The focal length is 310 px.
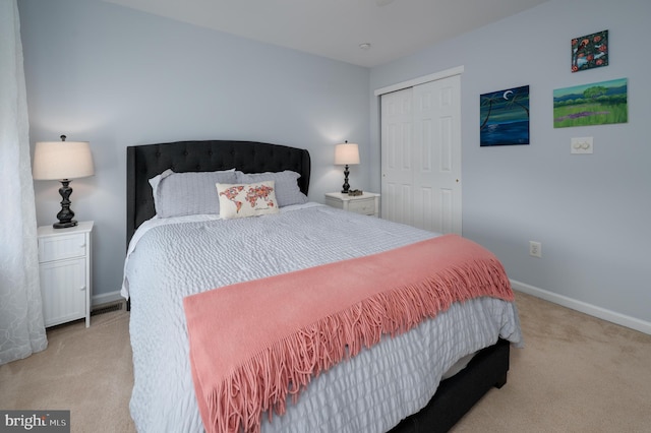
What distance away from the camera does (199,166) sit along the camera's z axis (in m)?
2.85

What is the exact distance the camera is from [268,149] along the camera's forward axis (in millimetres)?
3244

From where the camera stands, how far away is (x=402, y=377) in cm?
105

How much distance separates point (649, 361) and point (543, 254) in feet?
3.21

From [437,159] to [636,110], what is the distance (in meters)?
1.59

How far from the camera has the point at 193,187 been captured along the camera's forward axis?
2.54m

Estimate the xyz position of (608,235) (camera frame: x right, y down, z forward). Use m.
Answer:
(2.07, 0.14, 2.30)

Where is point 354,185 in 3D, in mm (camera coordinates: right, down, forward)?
(387, -414, 4207)

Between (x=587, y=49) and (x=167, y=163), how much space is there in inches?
133

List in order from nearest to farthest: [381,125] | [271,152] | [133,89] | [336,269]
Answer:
[336,269] < [133,89] < [271,152] < [381,125]

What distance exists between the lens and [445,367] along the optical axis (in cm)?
121

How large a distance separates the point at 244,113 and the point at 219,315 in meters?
2.69

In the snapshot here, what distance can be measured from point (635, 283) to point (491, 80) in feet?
6.42

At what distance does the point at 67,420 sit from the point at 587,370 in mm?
2664

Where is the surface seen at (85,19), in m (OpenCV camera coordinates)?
(-1.83, -1.50, 2.40)

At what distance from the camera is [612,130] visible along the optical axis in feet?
7.28

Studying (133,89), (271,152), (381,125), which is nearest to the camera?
(133,89)

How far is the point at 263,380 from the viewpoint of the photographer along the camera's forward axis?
0.78 meters

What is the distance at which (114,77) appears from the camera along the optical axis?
2.54 m

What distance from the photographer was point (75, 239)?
7.17ft

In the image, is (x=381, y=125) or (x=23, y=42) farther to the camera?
(x=381, y=125)

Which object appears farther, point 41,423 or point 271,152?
point 271,152

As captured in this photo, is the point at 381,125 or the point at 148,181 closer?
the point at 148,181
